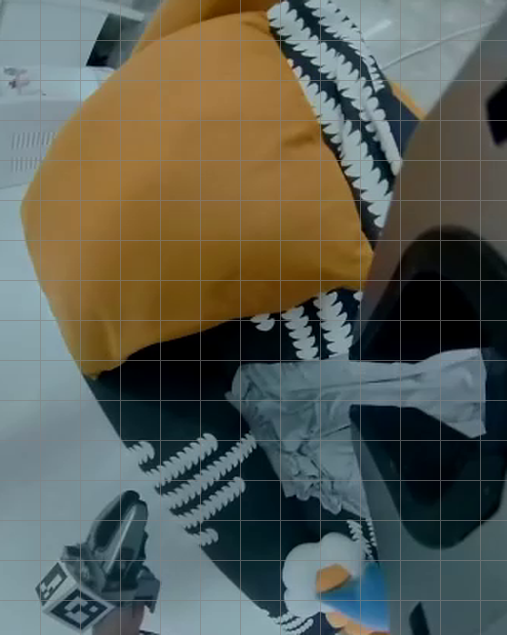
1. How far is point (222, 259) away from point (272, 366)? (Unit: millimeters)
249 millimeters
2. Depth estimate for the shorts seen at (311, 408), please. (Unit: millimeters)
399 millimeters
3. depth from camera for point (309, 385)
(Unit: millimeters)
391 millimeters
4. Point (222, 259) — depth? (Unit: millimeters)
254 millimeters
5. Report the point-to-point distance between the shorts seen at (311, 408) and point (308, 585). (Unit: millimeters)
498 millimeters
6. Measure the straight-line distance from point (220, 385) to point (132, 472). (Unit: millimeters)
290 millimeters
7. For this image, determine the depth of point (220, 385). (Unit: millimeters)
516 millimeters
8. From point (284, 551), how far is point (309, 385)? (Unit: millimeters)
496 millimeters
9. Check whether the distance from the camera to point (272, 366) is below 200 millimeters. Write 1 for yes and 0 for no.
0
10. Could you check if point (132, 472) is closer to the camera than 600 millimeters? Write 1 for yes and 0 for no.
1
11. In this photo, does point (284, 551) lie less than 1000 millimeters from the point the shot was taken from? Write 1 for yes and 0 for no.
1
